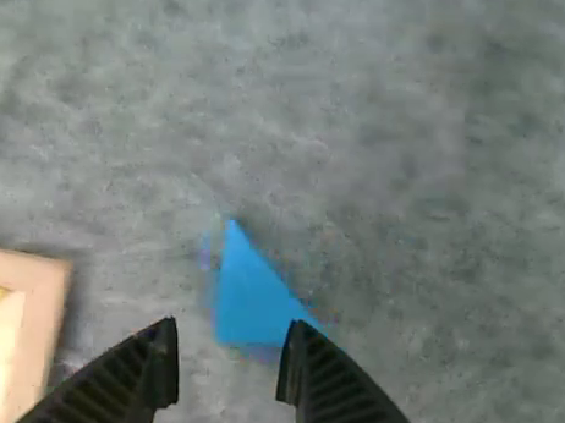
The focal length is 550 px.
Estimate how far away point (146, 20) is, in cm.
15.7
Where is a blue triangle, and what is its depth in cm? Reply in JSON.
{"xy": [247, 292], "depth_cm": 15.8}
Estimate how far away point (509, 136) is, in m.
0.166
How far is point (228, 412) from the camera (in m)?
0.164
